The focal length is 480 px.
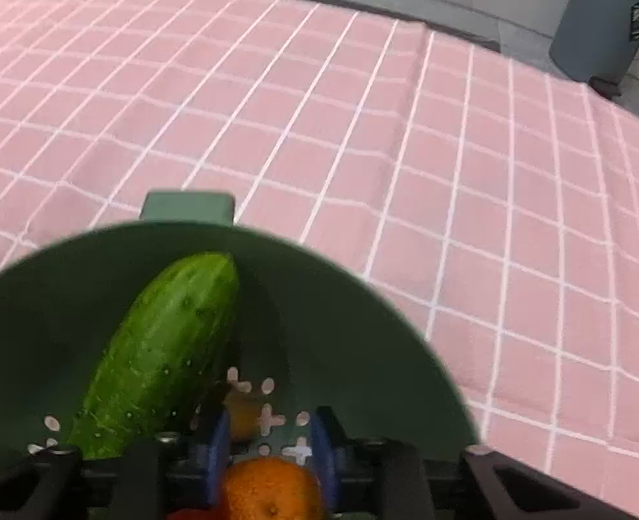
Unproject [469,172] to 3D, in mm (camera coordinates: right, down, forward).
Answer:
(101, -59, 314)

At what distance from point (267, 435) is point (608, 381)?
194 millimetres

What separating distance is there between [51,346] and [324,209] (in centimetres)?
16.6

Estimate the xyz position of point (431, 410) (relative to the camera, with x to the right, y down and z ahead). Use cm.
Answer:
(3.6, 4.6, 14.5)

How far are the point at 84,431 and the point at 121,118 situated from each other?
9.56 inches

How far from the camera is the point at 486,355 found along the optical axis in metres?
0.24

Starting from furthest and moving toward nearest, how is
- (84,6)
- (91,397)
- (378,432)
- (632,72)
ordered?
1. (632,72)
2. (84,6)
3. (378,432)
4. (91,397)

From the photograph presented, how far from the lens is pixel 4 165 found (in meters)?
0.28

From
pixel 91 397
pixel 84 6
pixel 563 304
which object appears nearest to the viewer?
pixel 91 397

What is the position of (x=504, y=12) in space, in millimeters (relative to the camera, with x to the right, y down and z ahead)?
(633, -835, 1403)

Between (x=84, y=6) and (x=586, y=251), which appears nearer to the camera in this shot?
(x=586, y=251)

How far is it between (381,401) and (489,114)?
10.98 inches

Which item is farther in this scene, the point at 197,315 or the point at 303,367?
the point at 303,367

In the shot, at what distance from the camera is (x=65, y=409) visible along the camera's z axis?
18.8cm

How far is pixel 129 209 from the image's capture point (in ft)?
0.87

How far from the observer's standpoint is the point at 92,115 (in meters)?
0.31

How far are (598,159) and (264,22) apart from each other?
31.0 cm

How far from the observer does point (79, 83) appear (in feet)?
1.10

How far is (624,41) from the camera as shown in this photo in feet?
3.62

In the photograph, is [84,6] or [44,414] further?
[84,6]

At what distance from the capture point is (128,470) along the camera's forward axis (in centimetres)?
8.0

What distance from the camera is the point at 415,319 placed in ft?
0.80

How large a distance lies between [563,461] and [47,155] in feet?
1.19
